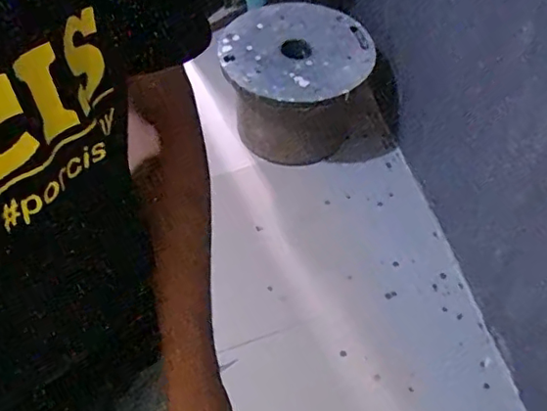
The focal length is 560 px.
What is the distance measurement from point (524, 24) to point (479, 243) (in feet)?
2.07

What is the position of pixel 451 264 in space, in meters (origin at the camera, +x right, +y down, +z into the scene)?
(0.530, 0.176, 1.669)

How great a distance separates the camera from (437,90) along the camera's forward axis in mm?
1641

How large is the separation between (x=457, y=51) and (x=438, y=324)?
751 mm

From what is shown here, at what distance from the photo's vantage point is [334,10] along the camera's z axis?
1.77 meters

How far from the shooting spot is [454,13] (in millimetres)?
1484

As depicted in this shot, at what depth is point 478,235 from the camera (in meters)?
1.62

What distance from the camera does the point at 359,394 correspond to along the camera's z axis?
143.5 cm

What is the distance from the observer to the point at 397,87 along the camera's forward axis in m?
1.81

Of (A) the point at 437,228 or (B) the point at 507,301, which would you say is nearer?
(B) the point at 507,301

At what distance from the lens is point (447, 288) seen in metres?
1.62

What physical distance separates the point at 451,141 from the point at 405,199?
0.824ft

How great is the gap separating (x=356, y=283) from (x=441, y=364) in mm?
317

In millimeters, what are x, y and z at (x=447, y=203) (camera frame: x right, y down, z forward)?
(533, -8, 1711)

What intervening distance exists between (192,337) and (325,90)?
1.25m

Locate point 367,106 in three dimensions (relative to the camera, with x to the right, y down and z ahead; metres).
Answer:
(0.319, -0.337, 1.891)

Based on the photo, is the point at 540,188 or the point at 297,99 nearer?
the point at 540,188

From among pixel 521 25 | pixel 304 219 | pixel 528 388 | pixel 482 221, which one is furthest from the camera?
pixel 304 219

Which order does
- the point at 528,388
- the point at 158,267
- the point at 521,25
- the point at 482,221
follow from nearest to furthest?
the point at 158,267 < the point at 521,25 < the point at 528,388 < the point at 482,221

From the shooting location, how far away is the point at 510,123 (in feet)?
4.56

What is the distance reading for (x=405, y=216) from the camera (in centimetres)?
177.8

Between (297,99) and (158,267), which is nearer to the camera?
(158,267)

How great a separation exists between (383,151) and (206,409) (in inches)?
60.26
